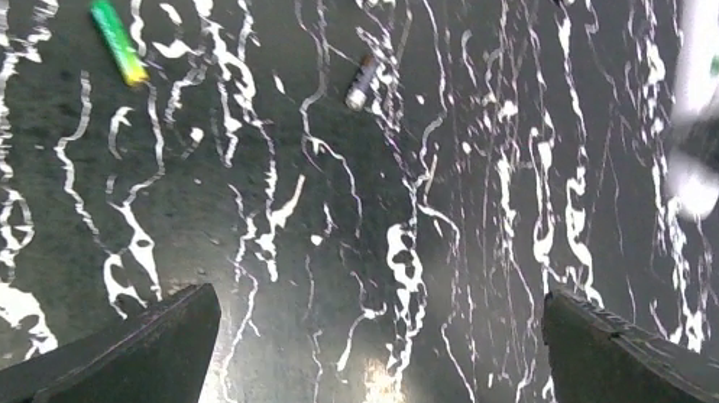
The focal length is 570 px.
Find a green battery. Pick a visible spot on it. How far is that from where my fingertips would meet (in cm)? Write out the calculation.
Where the fingertips would meet: pixel (376, 298), depth ≈ 14.9 cm
Green battery: pixel (103, 13), depth ≈ 28.2 cm
Forward = object depth − fingertip depth = 28.2 − 14.9 = 13.3 cm
Right of the fingertips ≈ -14.0 cm
Down from the fingertips ≈ -12.6 cm
Straight-line distance = √(forward² + right² + down²) = √(13.3² + (-14.0)² + (-12.6)²) = 23.1 cm
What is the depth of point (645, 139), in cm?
51.8
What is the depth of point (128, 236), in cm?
28.5
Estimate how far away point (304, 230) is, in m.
0.335
